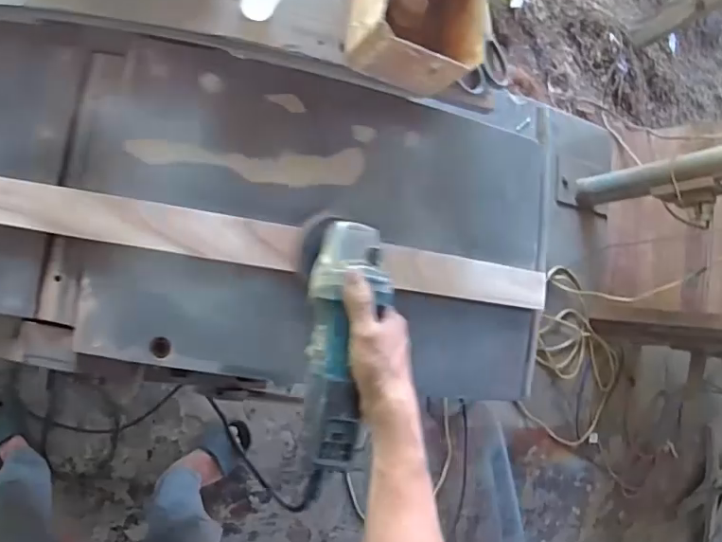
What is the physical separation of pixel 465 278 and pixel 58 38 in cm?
57.3

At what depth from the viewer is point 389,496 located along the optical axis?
0.491 meters

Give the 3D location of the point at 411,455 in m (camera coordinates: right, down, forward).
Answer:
(0.051, 0.163, 0.505)

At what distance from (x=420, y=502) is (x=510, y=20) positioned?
1.882 meters

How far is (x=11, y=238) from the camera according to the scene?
0.528 metres

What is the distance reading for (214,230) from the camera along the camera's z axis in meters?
0.611

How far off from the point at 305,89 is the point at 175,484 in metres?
0.879

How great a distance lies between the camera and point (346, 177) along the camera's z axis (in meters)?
0.686

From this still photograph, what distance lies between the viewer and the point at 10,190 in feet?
1.712

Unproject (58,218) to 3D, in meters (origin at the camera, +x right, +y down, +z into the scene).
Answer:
(-0.312, -0.055, 0.546)

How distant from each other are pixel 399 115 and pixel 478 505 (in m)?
1.348

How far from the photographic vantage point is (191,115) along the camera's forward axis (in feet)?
2.024

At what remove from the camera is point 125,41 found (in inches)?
23.00

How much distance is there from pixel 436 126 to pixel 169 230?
365mm

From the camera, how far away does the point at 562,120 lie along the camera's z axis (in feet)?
6.191

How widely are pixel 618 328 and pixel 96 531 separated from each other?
5.624 feet

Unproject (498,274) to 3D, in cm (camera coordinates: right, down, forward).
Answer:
(18.4, 0.5, 76.0)

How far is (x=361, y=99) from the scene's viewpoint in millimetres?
703
